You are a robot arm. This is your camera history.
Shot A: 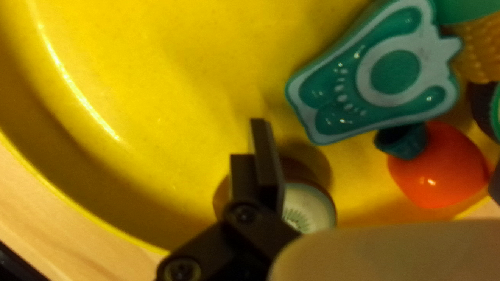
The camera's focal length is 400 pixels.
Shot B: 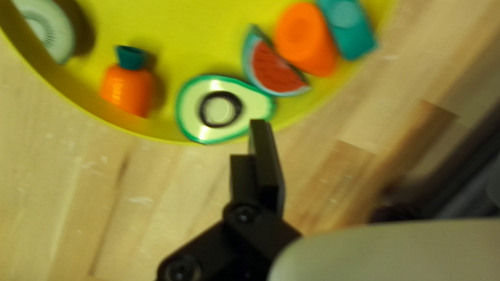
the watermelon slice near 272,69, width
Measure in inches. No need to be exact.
1 inch
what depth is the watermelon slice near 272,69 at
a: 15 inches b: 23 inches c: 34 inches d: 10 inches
d: 10 inches
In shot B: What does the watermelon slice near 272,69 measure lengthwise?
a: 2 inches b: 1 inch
a: 2 inches
